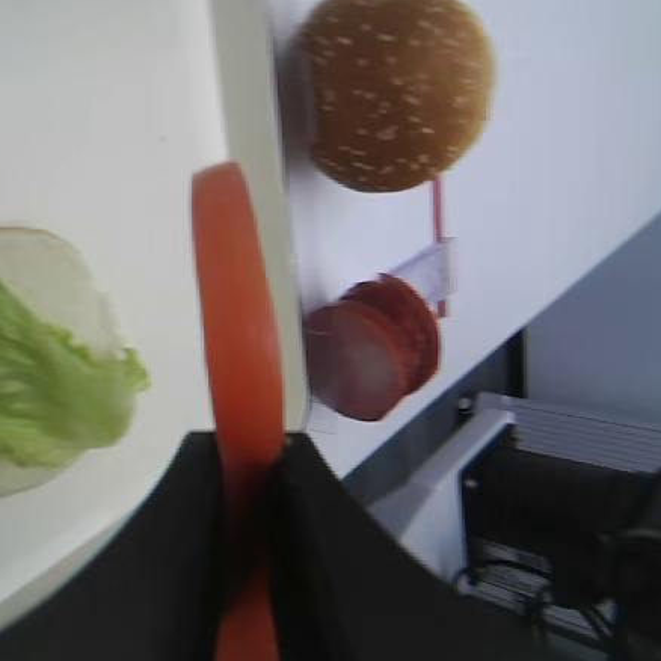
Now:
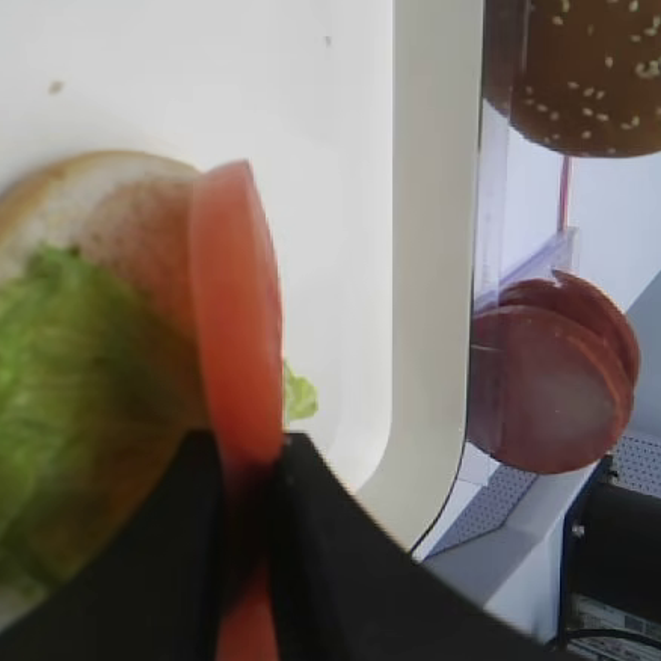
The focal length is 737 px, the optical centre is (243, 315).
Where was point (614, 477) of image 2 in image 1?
[516, 442]
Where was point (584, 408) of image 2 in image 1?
[383, 368]
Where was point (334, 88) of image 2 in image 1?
[172, 164]
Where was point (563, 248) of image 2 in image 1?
[438, 254]
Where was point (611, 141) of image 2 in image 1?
[379, 182]
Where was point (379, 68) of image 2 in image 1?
[212, 146]
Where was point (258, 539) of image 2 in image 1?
moved
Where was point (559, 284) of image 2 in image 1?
[379, 283]
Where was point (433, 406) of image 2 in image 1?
[287, 375]
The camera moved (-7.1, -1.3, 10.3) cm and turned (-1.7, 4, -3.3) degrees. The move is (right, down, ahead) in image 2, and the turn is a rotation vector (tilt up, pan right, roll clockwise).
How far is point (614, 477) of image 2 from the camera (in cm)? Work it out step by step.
Match in image 1: (516, 442)
Lens distortion: small
With the camera's turn undone = (516, 442) rotated by (1.7, -4, 3.3) degrees = (451, 431)
Parallax in x = 451 - 614 = -163 px
Pixels from centre = 451 - 243 = 208 px
Depth = (focal length * move right - pixels from centre * move ahead) / parallax = (737 * (-7.1) - 208 * 10.3) / (-163) = (-5232.7 - 2142.4) / (-163) = -7375.1 / (-163) = 45.2 cm
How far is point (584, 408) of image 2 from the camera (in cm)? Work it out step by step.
Match in image 1: (383, 368)
Lens distortion: small
With the camera's turn undone = (383, 368) rotated by (1.7, -4, 3.3) degrees = (328, 352)
Parallax in x = 328 - 584 = -256 px
Pixels from centre = 328 - 243 = 85 px
Depth = (focal length * move right - pixels from centre * move ahead) / parallax = (737 * (-7.1) - 85 * 10.3) / (-256) = (-5232.7 - 875.5) / (-256) = -6108.2 / (-256) = 23.9 cm
